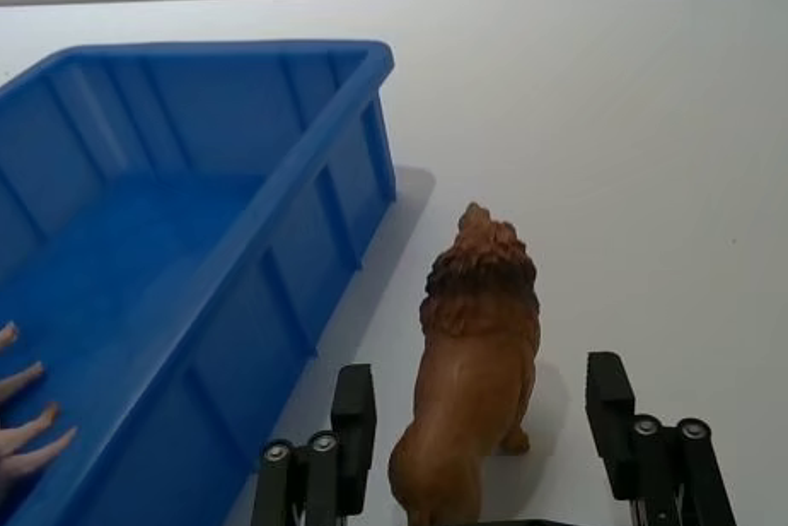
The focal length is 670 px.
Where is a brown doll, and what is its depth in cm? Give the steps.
Position in the image: (478, 287)
Edges: (421, 362), (534, 385)
Size in the image = sqrt((534 - 421)**2 + (385 - 362)**2) = 115 px
Physical size ~ 3.2 cm
Distance from the camera = focal length * physical size / size in the image = 670 * 3.2 / 115 = 18.6 cm
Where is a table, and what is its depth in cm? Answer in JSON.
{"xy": [771, 142], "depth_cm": 32.3}
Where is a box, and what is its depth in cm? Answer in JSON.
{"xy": [285, 168], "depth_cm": 22.1}
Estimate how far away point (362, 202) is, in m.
0.28
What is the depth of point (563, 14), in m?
0.47
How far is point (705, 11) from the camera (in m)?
0.44
